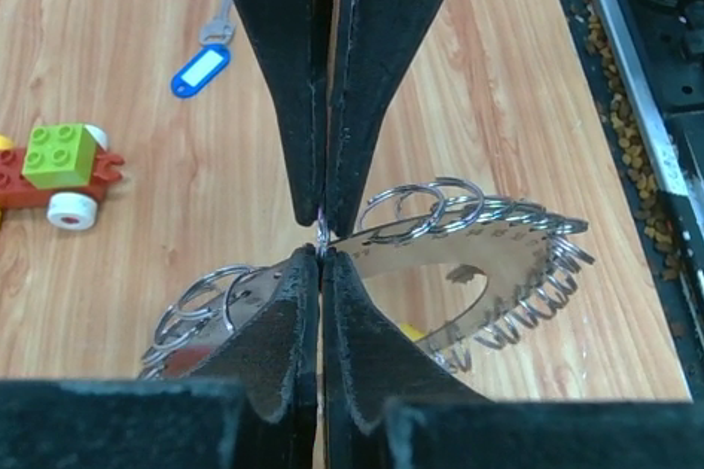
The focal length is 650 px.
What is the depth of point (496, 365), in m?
0.325
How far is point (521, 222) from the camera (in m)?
0.161
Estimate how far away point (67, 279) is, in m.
0.380
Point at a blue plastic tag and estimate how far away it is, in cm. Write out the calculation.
Location: (204, 66)
Edges: (174, 94), (226, 47)
Size in the image = sqrt((226 - 174)^2 + (94 - 47)^2) = 70 px
Physical size ≈ 4.9 cm
Distance from the camera = focal length * physical size / size in the image = 650 * 4.9 / 70 = 45.5 cm
